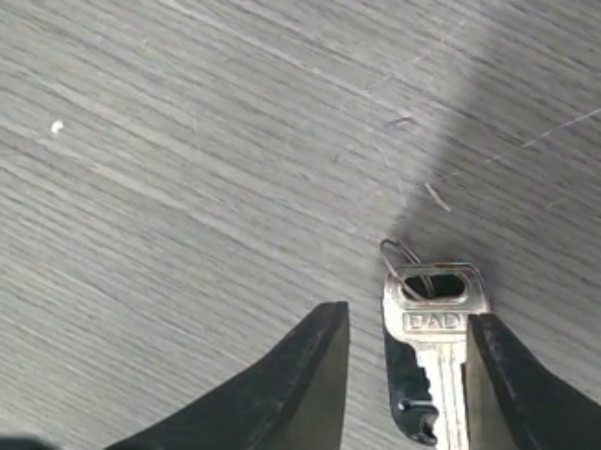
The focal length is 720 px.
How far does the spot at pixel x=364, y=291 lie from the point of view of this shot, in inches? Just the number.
6.8
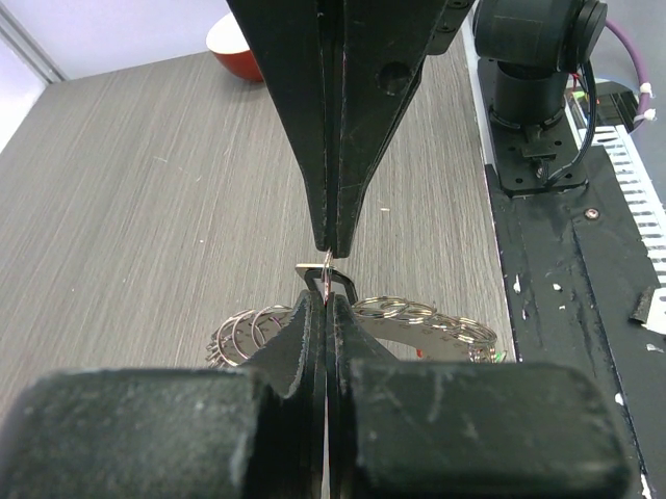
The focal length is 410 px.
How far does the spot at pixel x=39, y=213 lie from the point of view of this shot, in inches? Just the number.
20.6
